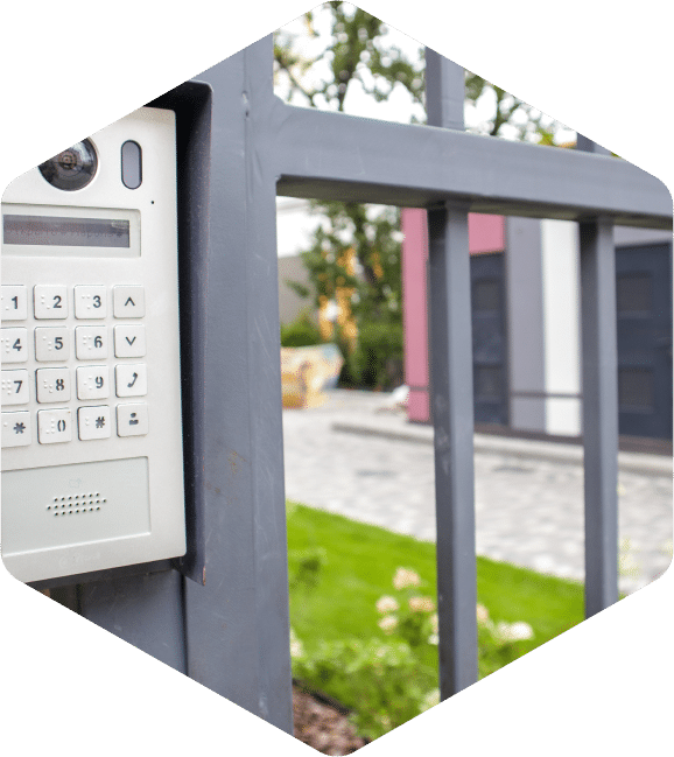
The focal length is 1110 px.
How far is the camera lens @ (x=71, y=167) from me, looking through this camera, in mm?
553 mm.
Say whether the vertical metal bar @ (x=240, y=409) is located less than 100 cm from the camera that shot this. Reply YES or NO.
YES.
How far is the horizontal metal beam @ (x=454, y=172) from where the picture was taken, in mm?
704 mm.
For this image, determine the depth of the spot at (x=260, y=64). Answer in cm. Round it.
61 cm.
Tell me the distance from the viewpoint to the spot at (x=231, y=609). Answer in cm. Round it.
63 cm.
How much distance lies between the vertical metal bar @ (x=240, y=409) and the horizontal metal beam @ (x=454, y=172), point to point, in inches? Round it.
9 in.
